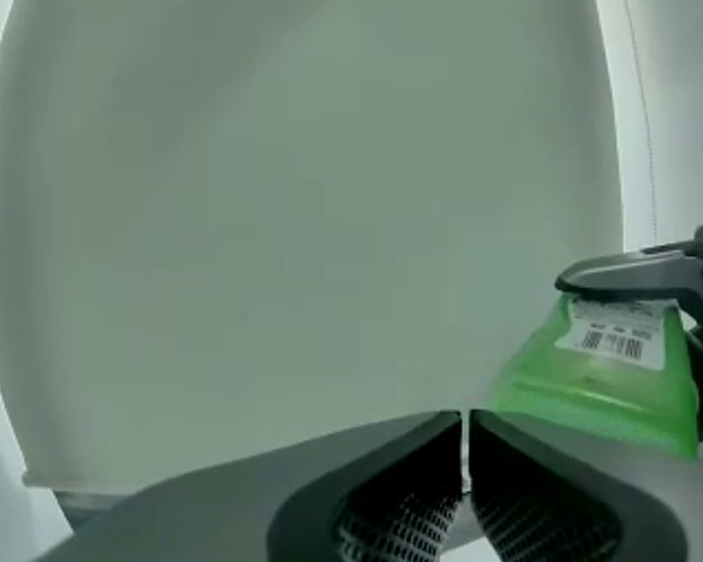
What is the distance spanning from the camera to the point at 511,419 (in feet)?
0.29

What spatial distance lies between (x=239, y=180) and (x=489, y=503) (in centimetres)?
39.5

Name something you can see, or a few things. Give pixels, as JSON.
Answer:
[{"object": "bottle", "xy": [613, 377]}]

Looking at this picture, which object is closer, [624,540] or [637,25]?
[624,540]

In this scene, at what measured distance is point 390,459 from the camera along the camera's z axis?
0.08 metres

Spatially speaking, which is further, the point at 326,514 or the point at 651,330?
the point at 651,330

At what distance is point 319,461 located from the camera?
0.261 feet

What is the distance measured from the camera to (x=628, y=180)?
0.41 meters

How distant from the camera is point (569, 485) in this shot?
0.175ft

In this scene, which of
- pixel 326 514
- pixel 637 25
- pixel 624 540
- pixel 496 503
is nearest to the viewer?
pixel 624 540

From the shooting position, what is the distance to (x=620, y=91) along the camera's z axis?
1.276ft

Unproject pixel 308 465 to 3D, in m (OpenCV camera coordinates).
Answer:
(-0.012, 0.043, 0.078)

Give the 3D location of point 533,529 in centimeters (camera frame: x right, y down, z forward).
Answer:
(4.0, 6.5, 6.6)

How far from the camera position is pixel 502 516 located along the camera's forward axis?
0.08 meters

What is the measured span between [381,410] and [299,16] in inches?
20.65

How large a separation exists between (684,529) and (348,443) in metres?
0.08

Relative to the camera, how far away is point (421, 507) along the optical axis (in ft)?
0.28

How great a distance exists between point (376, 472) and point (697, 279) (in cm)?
18.9
